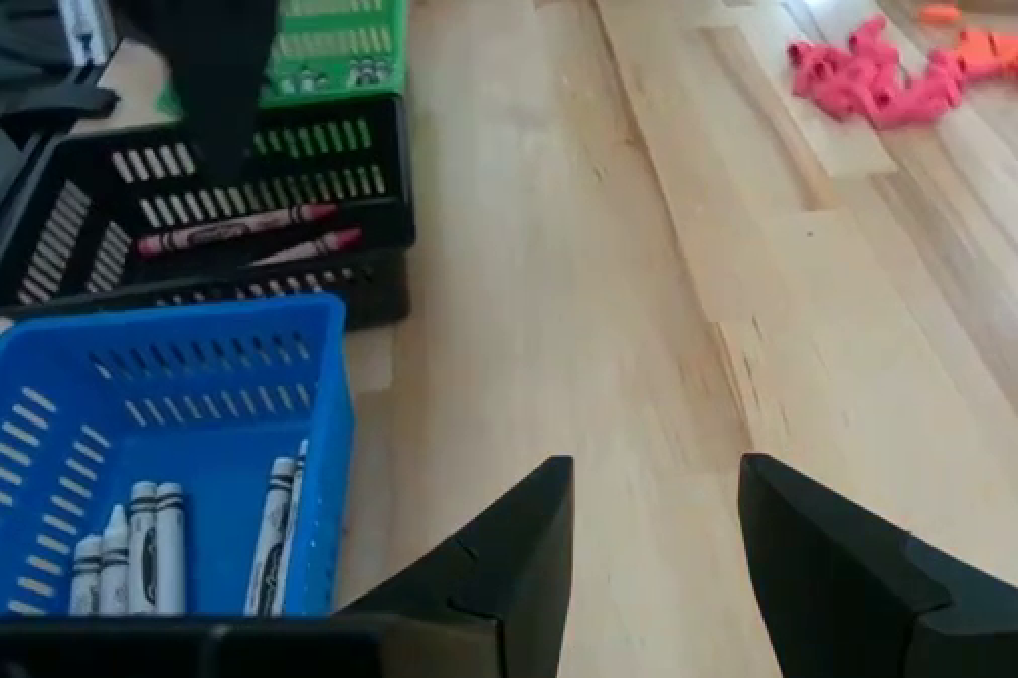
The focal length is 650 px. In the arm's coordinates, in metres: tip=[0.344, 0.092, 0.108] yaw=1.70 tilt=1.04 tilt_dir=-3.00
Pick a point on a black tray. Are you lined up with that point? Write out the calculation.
Black tray: pixel (85, 222)
Where the gripper would land if lowered straight down: (643, 668)
Offset right in the picture ≈ -0.241 m
Offset up in the picture ≈ 0.172 m
Picture right, in the arm's axes = (cos(yaw), sin(yaw)) = (cos(1.70), sin(1.70)) = (-0.129, 0.992)
Picture up, in the arm's axes = (-sin(yaw), cos(yaw)) = (-0.992, -0.129)
Move = offset right * picture right + offset up * picture up = -0.241 * (-0.129, 0.992) + 0.172 * (-0.992, -0.129) = (-0.140, -0.261) m
Goal = tip + move = (0.344, 0.092) + (-0.140, -0.261) = (0.204, -0.169) m
Length of the move = sqrt((-0.140)^2 + (-0.261)^2) = 0.296 m
Lined up (within 0.02 m)? 0.296 >= 0.02, so no
